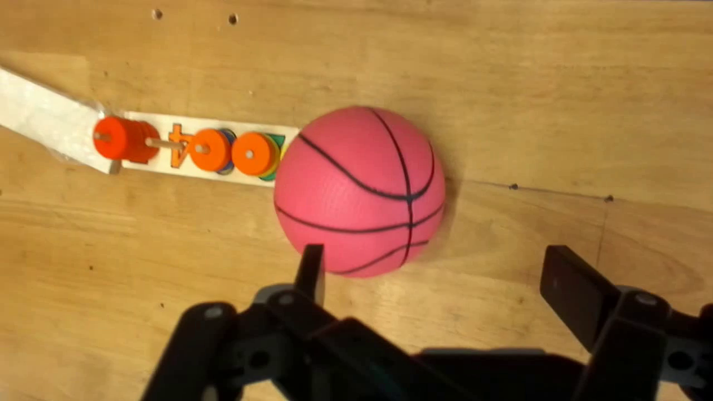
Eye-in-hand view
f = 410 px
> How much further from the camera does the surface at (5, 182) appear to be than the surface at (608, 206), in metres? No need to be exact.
0.14 meters
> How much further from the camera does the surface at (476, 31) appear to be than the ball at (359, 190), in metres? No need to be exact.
0.07 meters
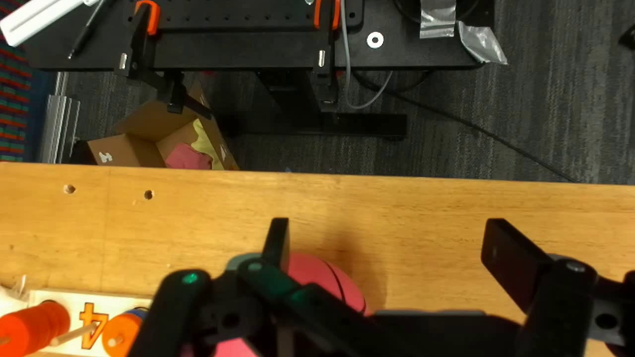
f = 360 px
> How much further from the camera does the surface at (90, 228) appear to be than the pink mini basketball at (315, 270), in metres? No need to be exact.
0.11 meters
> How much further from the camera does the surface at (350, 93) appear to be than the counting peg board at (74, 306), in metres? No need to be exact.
0.89 meters
